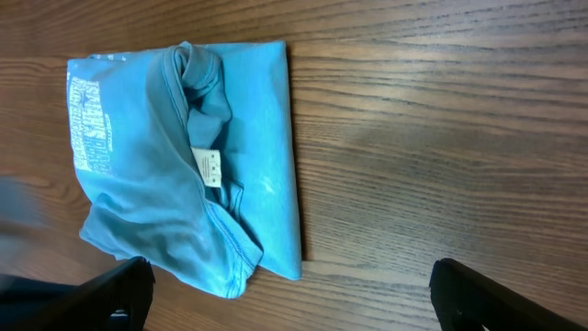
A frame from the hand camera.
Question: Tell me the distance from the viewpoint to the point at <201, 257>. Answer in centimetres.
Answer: 26.7 centimetres

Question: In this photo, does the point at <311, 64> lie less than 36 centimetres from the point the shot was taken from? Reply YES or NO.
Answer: YES

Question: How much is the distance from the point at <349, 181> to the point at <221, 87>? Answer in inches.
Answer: 4.7 inches

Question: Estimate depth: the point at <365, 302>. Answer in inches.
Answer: 9.4 inches

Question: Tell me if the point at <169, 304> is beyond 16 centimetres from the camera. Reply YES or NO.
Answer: YES

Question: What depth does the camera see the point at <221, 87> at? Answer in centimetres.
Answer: 22.5 centimetres

